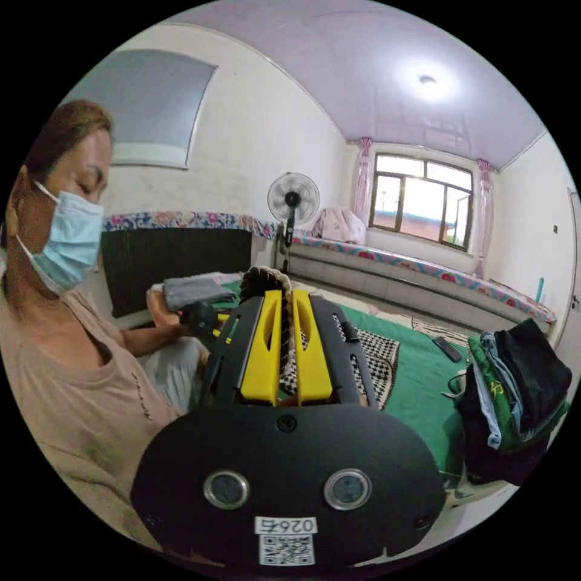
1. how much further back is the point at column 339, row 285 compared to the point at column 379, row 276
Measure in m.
0.31
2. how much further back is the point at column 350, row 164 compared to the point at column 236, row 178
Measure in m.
1.62
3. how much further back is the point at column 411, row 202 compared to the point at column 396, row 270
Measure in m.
1.34
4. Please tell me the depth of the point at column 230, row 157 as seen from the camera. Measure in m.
1.38
